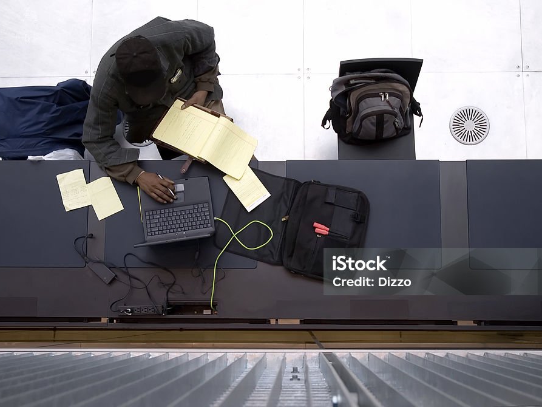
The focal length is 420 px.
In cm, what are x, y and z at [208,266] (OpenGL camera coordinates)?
(-25, -26, -170)

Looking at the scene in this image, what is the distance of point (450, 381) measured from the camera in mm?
820

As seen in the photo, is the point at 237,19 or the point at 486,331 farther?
the point at 237,19

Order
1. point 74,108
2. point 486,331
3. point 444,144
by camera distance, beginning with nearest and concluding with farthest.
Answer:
point 486,331 < point 74,108 < point 444,144

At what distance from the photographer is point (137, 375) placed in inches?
36.2

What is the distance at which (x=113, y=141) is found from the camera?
5.66 feet

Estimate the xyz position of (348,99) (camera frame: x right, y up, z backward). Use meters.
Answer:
(0.33, 0.44, -1.80)

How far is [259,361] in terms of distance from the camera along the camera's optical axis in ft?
3.76

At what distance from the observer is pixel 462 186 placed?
1.71m

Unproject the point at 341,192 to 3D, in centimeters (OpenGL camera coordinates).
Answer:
(28, 5, -170)

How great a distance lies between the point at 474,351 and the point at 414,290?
0.40 meters

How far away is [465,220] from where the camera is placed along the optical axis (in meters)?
1.70

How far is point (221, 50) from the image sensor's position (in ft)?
8.21

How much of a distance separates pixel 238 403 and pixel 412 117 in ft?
4.93

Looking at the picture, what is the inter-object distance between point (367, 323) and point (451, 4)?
6.53ft

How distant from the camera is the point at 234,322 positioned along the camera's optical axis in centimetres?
171

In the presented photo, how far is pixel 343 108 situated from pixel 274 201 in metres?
0.51

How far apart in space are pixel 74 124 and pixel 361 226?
1.42m

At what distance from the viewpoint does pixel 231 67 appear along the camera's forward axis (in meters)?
2.49

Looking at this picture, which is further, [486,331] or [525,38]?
[525,38]

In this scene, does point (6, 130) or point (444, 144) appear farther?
point (444, 144)

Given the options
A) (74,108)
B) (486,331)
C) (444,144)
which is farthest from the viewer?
(444,144)

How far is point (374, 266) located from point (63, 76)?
2.12m
